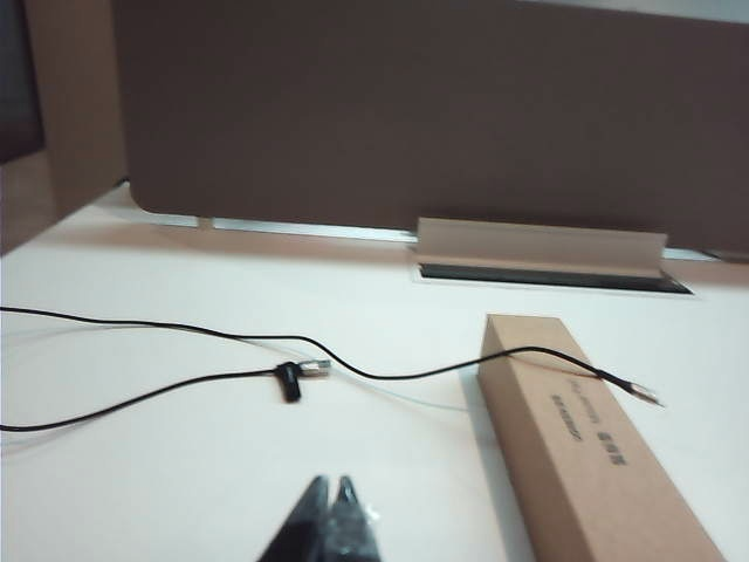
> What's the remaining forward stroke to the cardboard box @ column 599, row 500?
12.7 cm more.
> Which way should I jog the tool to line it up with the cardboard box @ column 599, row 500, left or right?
Pretty sure it's right.
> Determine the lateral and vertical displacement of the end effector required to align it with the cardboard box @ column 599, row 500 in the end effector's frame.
The gripper should go 12.1 cm to the right and 15.8 cm down.
